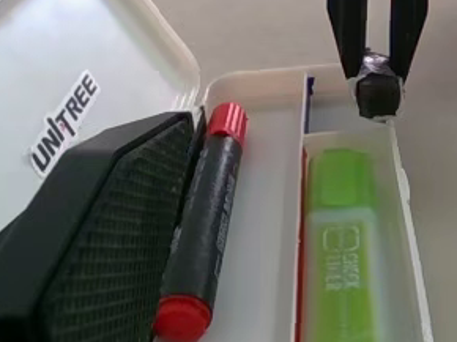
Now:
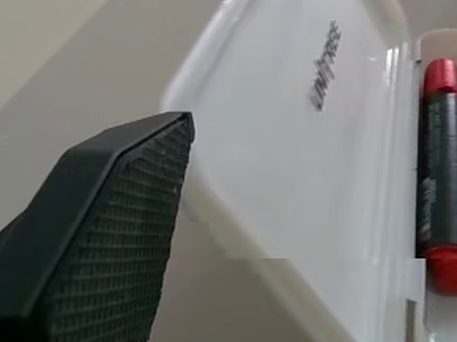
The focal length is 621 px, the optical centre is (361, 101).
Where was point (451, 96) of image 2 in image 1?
[227, 140]
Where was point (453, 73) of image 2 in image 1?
[235, 116]
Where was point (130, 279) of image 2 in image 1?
on the gripper
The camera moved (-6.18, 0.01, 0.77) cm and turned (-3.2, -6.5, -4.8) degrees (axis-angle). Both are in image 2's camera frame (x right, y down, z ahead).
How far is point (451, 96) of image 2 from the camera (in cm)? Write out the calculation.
Same point in image 1: (227, 140)
Lens distortion: small
With the camera's turn undone = (227, 140) rotated by (3.2, 6.5, 4.8) degrees = (298, 97)
Parallax in x = 298 − 451 = -153 px
Pixels from centre = 298 − 361 = -63 px
Depth = (focal length × move right − pixels from centre × move ahead) ÷ parallax = (621 × (-6.18) − (-63) × 0.77) ÷ (-153) = (-3837.78 − (-48.51)) ÷ (-153) = -3789.27 ÷ (-153) = 24.8 cm
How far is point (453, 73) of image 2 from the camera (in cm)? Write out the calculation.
Same point in image 1: (235, 116)
Lens distortion: small
With the camera's turn undone = (235, 116) rotated by (3.2, 6.5, 4.8) degrees = (308, 74)
Parallax in x = 308 − 453 = -145 px
Pixels from centre = 308 − 361 = -53 px
Depth = (focal length × move right − pixels from centre × move ahead) ÷ parallax = (621 × (-6.18) − (-53) × 0.77) ÷ (-145) = (-3837.78 − (-40.81)) ÷ (-145) = -3796.97 ÷ (-145) = 26.2 cm
